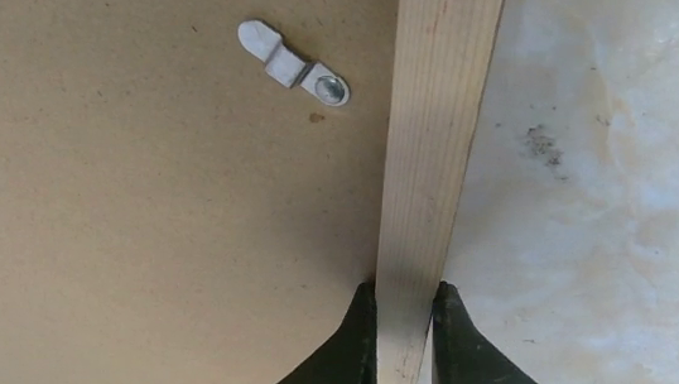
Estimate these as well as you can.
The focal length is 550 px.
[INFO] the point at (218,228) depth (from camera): 155 millimeters
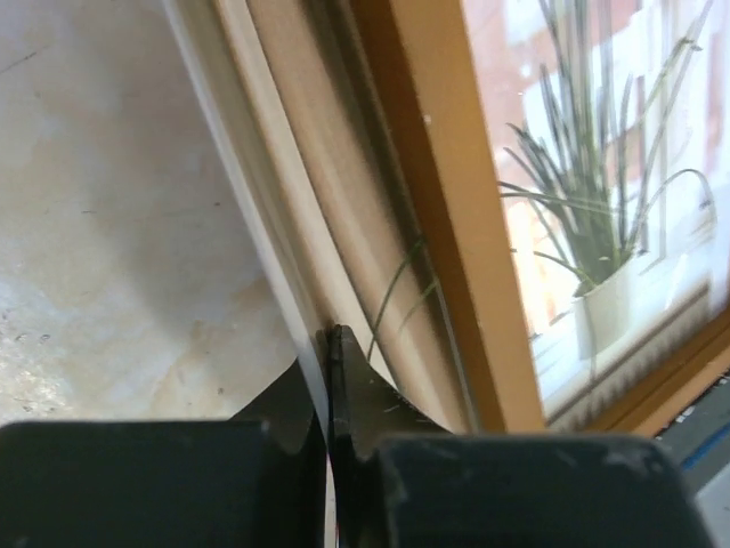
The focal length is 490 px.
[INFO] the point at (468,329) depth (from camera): 184 millimeters
